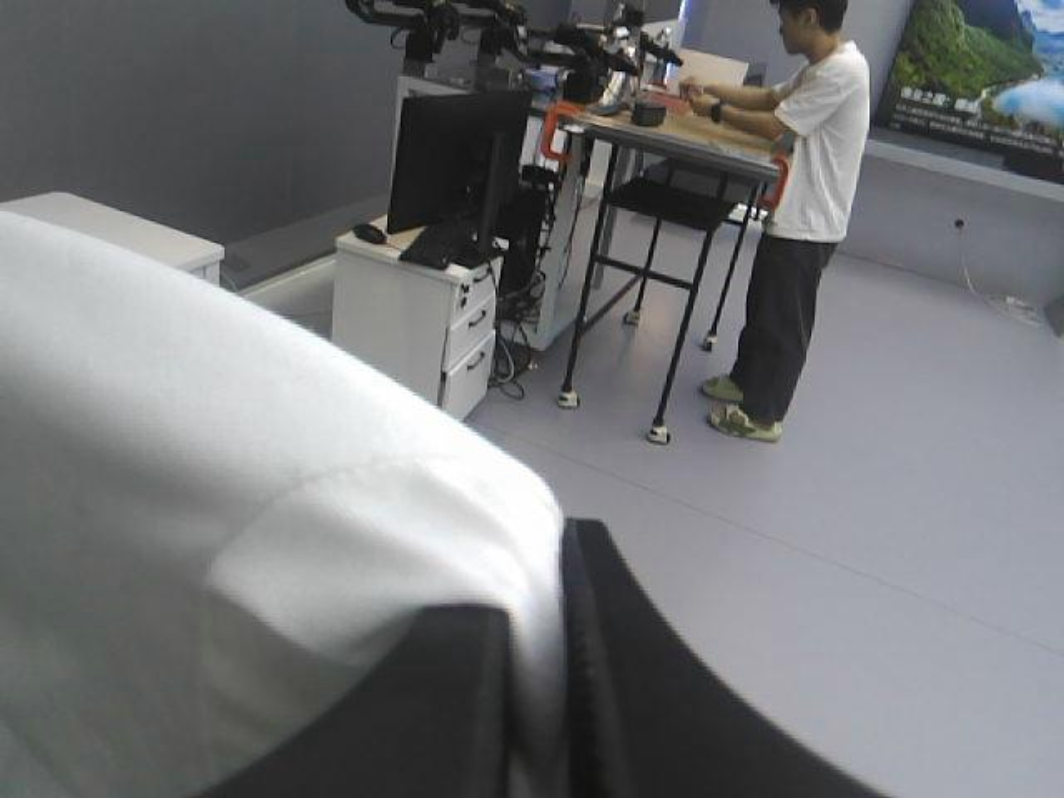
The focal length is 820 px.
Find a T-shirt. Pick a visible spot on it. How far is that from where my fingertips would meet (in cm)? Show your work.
Where the fingertips would meet: pixel (540, 575), depth ~ 12.2 cm
T-shirt: pixel (825, 108), depth ~ 240.5 cm
Forward = object depth - fingertip depth = 240.5 - 12.2 = 228.3 cm
Right of the fingertips ~ 85.4 cm
Down from the fingertips ~ -76.2 cm
Straight-line distance = sqrt(forward**2 + right**2 + down**2) = sqrt(228.3**2 + 85.4**2 + (-76.2)**2) = 255.4 cm
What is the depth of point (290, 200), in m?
3.512
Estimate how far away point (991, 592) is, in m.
2.405
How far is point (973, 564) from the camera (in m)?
2.514
